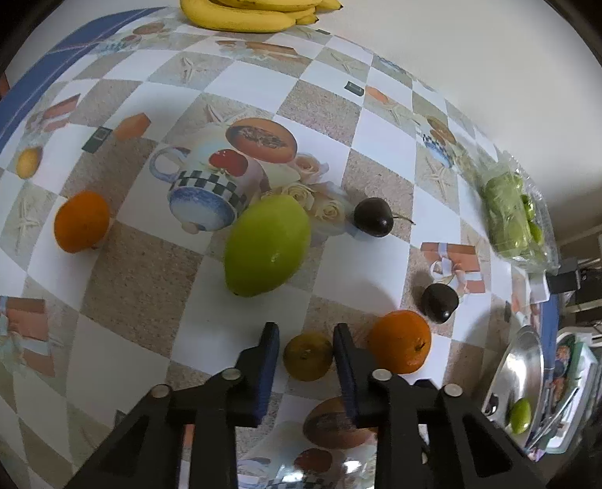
Q1. Which is closest to the camera between the spot at (224, 67) and the spot at (317, 83)?
A1. the spot at (224, 67)

Q2. Need depth of the spot at (417, 184) from the camera.
A2. 196 mm

Q3. Checking: how far is the spot at (298, 115) from my camera right now?
A3. 176 mm

Q4. Which one is closer up, the spot at (220, 124) or the spot at (362, 159)?
A4. the spot at (220, 124)

